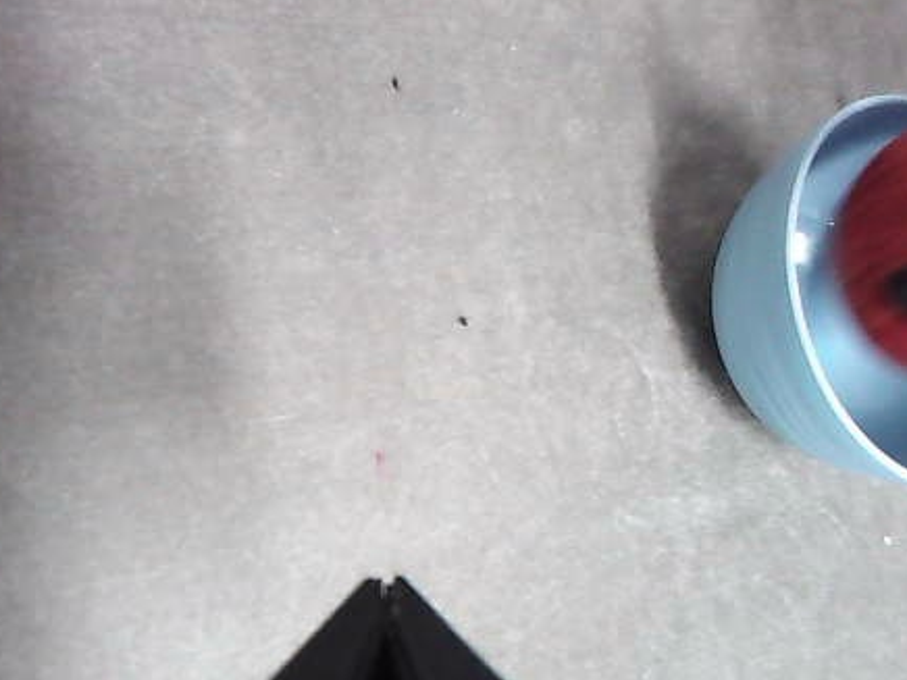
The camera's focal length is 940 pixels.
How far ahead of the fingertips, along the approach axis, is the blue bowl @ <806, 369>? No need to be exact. Around 14 centimetres.
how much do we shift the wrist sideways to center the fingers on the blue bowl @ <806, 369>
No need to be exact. Right 11 centimetres.
